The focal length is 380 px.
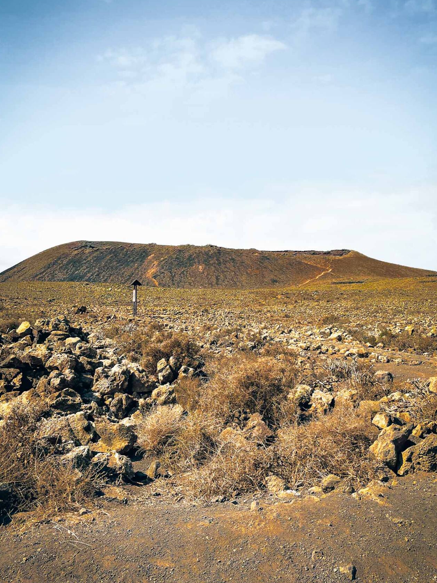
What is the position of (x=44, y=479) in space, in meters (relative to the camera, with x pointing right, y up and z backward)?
(-1.74, -1.87, -3.78)

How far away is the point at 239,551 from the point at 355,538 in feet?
3.20

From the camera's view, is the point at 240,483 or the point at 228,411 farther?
the point at 228,411

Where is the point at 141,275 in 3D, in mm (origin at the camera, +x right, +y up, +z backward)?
(-16156, 3217, -79067)

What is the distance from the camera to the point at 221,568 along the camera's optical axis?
2.92 metres

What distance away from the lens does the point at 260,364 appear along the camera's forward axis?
666 centimetres

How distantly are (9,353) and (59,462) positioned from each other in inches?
207

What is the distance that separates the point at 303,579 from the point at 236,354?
20.8 feet

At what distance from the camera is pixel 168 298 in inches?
1457

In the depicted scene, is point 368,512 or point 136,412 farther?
point 136,412

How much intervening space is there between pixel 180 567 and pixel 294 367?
500 centimetres

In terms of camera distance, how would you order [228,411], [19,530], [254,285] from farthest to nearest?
[254,285] > [228,411] > [19,530]

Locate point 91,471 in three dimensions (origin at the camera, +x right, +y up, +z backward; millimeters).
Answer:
(-1372, -1952, -4104)

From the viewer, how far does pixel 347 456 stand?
14.4 feet

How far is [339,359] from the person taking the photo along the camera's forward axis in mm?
8519

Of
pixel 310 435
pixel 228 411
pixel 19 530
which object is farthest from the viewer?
pixel 228 411

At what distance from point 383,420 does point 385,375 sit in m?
2.67

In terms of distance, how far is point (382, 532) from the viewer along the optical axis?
10.7 feet

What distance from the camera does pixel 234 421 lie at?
591cm

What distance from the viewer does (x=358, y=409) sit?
557 cm

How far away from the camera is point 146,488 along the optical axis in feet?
14.1

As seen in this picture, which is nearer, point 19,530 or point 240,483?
point 19,530

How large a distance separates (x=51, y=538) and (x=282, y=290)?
50422 millimetres
